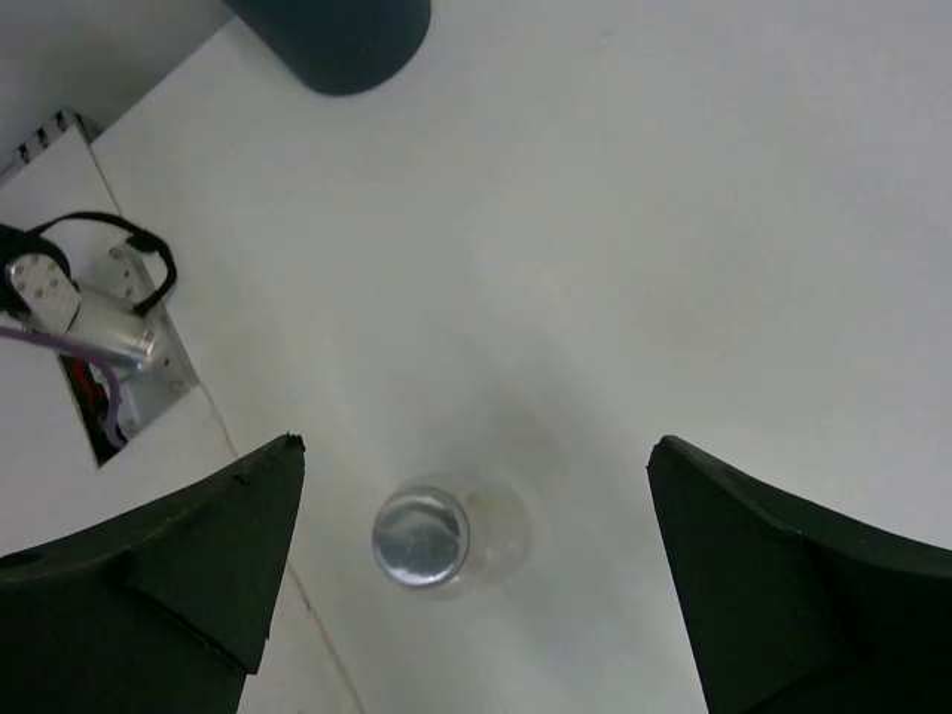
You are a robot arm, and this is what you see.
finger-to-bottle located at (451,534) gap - 18 centimetres.
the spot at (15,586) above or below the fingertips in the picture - Below.
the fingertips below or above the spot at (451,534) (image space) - Above.
